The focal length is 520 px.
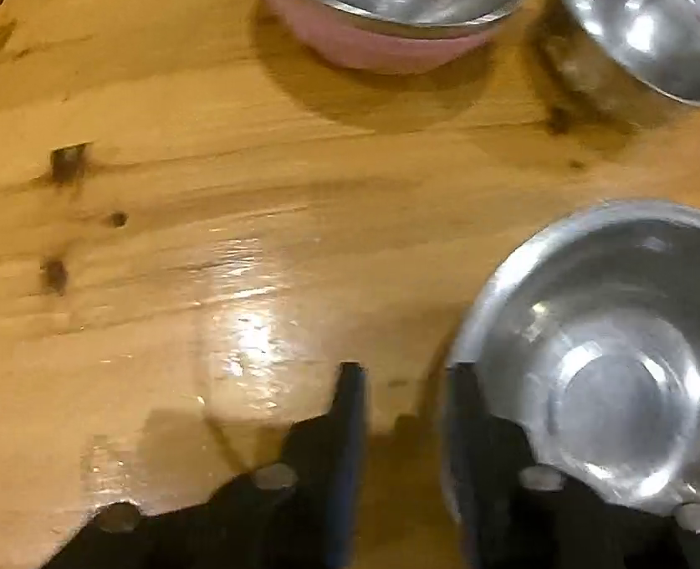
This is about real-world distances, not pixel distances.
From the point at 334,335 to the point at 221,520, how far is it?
0.126 metres

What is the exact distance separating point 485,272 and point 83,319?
165mm

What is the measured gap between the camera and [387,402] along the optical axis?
0.192 metres

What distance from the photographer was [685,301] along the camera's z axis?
0.165 meters

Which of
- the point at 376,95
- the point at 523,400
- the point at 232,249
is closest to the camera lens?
the point at 523,400

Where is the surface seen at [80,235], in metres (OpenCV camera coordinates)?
(-0.110, -0.018, 0.189)

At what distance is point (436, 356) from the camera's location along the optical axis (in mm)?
200

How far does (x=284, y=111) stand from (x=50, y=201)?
0.110 metres

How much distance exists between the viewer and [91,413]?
173mm

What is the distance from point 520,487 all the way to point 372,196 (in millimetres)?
154

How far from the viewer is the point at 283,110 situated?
0.711ft

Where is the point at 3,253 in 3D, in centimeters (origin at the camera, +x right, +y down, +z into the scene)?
(-14.7, -1.0, 18.1)

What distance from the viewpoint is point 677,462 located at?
0.166m

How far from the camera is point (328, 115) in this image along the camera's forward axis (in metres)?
0.220

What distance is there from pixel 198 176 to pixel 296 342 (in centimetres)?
7.9

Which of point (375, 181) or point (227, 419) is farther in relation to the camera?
point (375, 181)

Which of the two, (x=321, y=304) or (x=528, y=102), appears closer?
(x=321, y=304)

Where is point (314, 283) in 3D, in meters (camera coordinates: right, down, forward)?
(-0.014, 0.000, 0.200)

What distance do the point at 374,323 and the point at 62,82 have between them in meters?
0.183

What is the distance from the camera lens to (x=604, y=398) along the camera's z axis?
0.580 ft

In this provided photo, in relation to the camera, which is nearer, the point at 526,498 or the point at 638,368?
the point at 526,498

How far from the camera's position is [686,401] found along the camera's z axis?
17.0 centimetres

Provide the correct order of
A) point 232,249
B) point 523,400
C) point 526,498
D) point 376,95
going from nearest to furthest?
point 526,498
point 523,400
point 232,249
point 376,95
